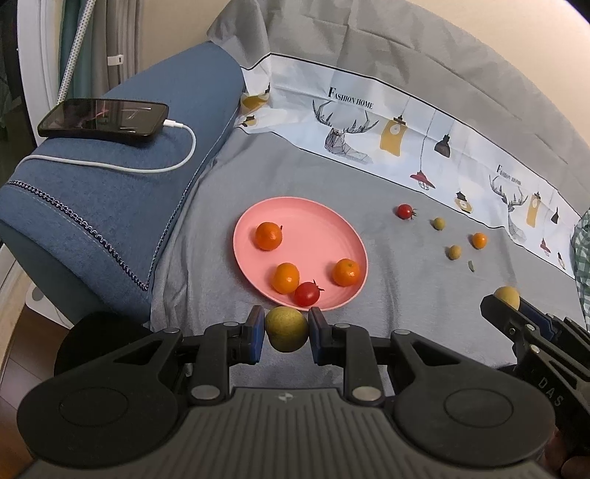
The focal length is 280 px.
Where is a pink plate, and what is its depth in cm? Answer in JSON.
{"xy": [318, 237], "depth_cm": 43.3}
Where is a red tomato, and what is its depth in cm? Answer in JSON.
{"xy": [306, 295], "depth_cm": 34.1}
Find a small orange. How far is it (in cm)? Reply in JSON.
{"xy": [269, 235], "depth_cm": 37.6}
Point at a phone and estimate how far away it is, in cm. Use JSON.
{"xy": [111, 120], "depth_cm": 23.7}
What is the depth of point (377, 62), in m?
0.563
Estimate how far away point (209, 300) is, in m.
0.324
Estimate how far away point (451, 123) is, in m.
0.642
